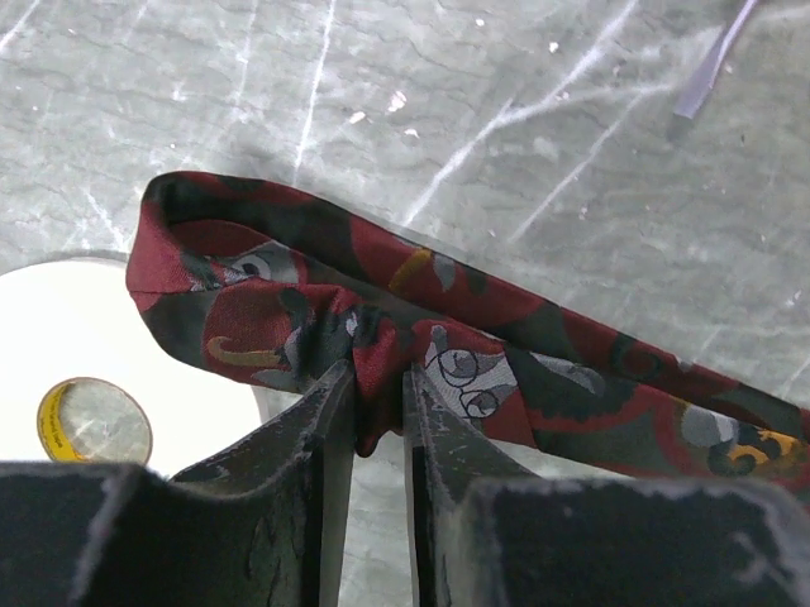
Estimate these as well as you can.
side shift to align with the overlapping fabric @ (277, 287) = left 1.0 inches
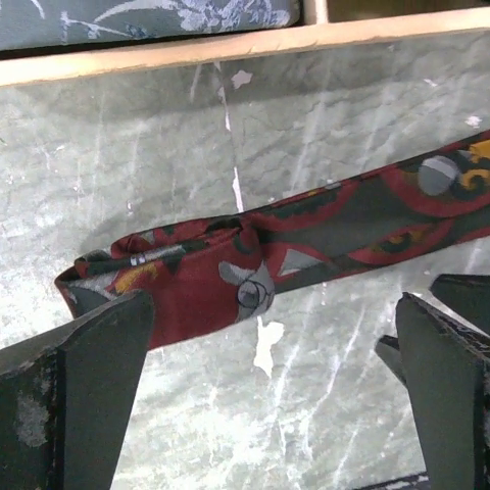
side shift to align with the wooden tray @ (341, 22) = right 0.8 inches
